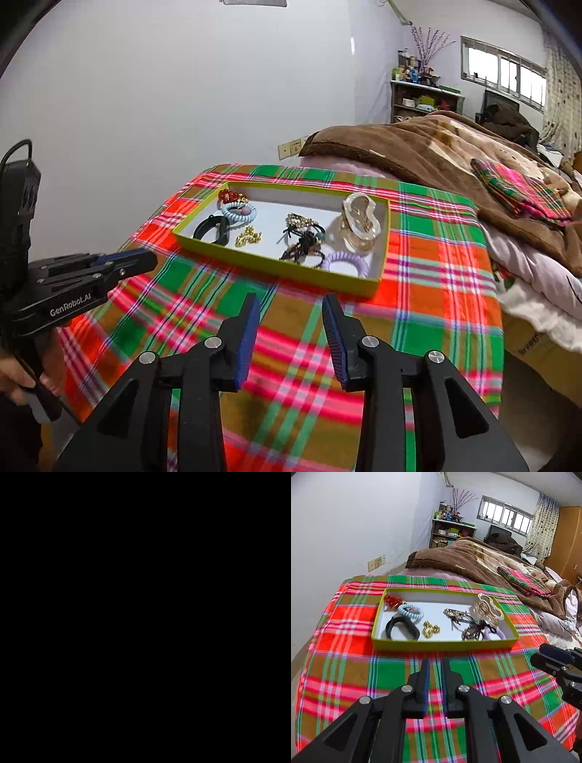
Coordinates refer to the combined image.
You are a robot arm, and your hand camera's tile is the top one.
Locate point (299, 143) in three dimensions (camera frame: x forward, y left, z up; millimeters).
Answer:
(1284, -61, 614)

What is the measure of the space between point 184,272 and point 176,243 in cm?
6.8

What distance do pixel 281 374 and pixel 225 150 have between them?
1043 mm

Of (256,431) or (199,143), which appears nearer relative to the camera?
(256,431)

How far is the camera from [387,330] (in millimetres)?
188

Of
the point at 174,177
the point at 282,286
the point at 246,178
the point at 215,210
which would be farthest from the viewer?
the point at 174,177

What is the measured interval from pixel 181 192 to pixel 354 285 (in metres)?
0.411

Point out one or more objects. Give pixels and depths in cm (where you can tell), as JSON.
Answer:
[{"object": "light blue coil tie", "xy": [239, 212]}, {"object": "yellow-green tray", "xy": [276, 267], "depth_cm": 23.7}, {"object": "folded plaid cloth", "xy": [520, 188]}, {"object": "gold chain", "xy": [248, 236]}, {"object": "purple coil tie", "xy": [346, 262]}, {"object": "brown blanket", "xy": [417, 144], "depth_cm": 52.2}]

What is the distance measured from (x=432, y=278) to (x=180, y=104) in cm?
100.9

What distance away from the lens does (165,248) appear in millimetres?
311

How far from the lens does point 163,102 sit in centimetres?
66.2

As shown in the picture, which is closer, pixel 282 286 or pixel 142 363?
pixel 142 363

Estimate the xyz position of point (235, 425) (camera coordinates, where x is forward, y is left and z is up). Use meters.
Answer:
(0.136, 0.044, -0.151)

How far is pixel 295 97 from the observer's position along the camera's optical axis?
108.7cm

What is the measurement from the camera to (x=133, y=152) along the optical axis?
67.4cm

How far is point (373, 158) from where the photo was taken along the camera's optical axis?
17.78 inches

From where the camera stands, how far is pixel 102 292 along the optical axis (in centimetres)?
10.2

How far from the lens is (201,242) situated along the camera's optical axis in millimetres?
264
